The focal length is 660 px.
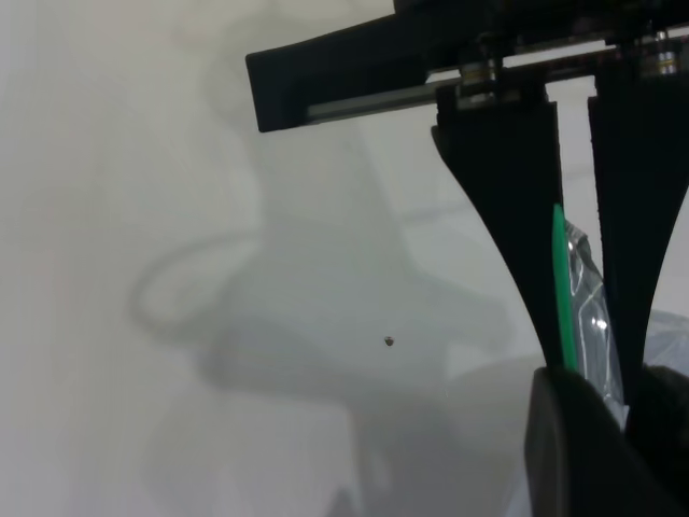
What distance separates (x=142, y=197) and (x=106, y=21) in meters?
0.11

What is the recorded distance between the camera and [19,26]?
35.9 centimetres

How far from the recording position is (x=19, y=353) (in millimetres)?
289

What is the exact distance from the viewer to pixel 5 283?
30.1cm

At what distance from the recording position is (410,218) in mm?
347

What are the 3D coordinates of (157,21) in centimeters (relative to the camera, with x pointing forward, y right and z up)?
(37.4, -10.9, 13.8)

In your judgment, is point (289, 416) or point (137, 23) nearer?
point (289, 416)

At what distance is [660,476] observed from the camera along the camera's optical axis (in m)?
0.11

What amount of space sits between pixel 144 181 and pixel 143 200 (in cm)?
1.1

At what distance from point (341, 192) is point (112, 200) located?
11.4 cm

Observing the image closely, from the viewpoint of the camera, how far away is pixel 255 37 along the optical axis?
14.90 inches

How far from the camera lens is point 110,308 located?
30.3 cm

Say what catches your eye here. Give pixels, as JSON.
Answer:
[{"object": "green strip", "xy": [560, 280]}]

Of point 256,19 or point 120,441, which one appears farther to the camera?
point 256,19

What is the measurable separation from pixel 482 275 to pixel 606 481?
0.834 feet

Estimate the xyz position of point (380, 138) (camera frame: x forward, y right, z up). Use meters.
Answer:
(0.364, 0.016, 0.071)

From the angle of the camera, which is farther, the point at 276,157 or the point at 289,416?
the point at 276,157

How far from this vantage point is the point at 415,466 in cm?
29.5
